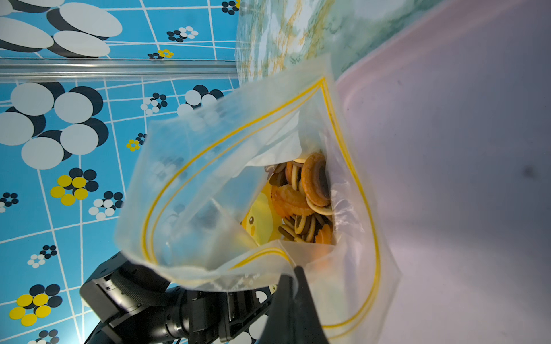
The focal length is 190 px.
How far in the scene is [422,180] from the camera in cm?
9.8

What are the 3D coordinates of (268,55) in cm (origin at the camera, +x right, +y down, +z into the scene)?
(-2.6, -16.0, 29.1)

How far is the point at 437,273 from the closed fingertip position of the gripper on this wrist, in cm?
7.6

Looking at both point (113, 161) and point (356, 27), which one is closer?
point (356, 27)

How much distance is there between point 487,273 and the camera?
78 millimetres

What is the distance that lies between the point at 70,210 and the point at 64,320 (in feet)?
0.863

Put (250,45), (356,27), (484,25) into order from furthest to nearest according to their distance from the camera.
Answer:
(250,45), (356,27), (484,25)

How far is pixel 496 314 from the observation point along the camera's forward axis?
0.077m

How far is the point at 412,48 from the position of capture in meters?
0.091

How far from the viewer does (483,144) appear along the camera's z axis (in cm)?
7.3

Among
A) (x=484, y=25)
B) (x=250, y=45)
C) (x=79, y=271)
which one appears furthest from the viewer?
(x=79, y=271)

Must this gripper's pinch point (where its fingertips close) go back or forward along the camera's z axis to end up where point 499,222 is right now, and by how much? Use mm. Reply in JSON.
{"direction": "back", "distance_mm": 23}

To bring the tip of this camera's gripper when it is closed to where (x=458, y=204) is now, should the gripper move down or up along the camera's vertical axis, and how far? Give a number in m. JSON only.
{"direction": "up", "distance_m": 0.036}

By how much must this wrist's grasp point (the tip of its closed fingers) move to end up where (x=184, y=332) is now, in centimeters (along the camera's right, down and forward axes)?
(-11.3, 11.8, 11.6)

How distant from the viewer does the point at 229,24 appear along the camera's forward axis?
469 mm

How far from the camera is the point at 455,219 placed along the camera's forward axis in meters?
0.086

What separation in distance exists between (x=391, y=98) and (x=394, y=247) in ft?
0.278

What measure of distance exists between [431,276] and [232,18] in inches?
22.06

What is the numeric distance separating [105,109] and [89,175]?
17.4 cm

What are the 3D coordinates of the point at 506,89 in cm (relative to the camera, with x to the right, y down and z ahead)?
(7.5, -2.5, 6.6)

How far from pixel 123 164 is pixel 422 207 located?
0.699 m

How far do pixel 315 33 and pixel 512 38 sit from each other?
0.447 ft

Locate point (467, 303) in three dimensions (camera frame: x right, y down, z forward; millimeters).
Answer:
(82, 57, 87)

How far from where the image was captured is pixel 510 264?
0.234 ft

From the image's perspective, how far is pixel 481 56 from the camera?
70mm

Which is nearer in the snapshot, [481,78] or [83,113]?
[481,78]

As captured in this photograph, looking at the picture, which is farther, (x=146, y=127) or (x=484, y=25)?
(x=146, y=127)
